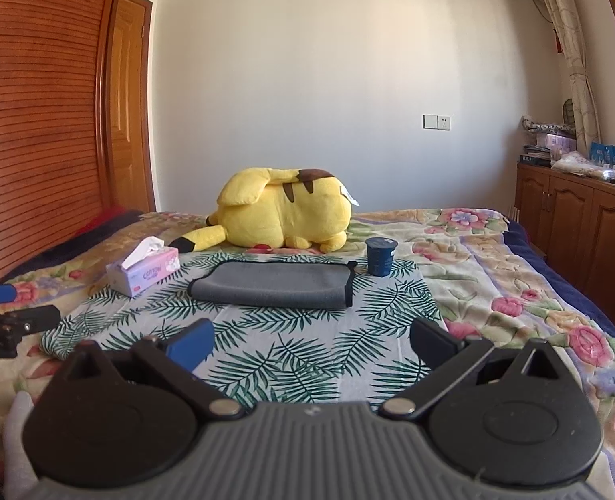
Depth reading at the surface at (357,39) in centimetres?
~133.9 centimetres.
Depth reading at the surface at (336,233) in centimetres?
~75.0 centimetres.
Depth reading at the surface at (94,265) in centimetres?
~61.2 centimetres.
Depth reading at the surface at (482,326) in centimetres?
~40.4 centimetres.
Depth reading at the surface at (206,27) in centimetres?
~141.1 centimetres.
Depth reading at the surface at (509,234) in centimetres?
~77.3 centimetres.
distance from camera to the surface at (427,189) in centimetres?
~157.1 centimetres.
